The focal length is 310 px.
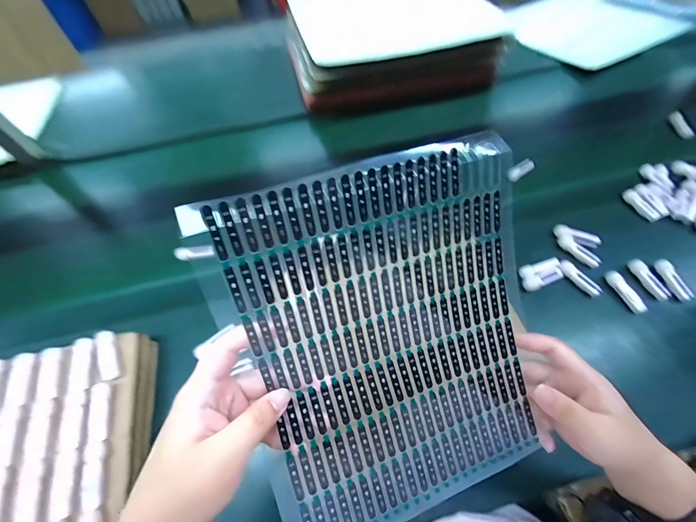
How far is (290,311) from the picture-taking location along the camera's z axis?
0.683ft

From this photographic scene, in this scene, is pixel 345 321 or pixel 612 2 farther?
pixel 612 2

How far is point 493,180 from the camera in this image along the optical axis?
0.752 ft

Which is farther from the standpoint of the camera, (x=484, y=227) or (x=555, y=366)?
(x=555, y=366)

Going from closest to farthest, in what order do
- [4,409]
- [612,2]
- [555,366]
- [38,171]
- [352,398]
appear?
[352,398] < [555,366] < [4,409] < [38,171] < [612,2]

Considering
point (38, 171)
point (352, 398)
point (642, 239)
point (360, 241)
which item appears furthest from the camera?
point (38, 171)

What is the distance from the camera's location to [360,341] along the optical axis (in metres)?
0.234

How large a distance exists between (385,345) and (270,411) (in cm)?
9.5

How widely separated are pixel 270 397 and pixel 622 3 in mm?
1496

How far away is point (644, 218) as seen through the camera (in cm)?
54.3

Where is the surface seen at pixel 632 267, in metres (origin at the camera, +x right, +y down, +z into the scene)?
(0.449, 0.011, 0.487)

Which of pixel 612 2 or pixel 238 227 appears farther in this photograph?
pixel 612 2

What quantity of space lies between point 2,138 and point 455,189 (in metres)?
0.913

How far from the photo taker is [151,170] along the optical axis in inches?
41.60

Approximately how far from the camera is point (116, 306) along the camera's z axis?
22.35 inches

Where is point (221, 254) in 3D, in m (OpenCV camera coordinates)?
(-0.073, -0.003, 0.180)

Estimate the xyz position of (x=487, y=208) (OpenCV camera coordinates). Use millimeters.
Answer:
(106, -40, 235)

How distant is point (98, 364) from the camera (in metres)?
0.402

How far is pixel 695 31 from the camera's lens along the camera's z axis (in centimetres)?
86.6

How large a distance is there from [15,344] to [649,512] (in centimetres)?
80.2

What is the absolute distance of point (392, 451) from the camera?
0.773 feet

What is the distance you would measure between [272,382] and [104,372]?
32.2 cm

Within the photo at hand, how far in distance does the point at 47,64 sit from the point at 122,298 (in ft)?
5.993
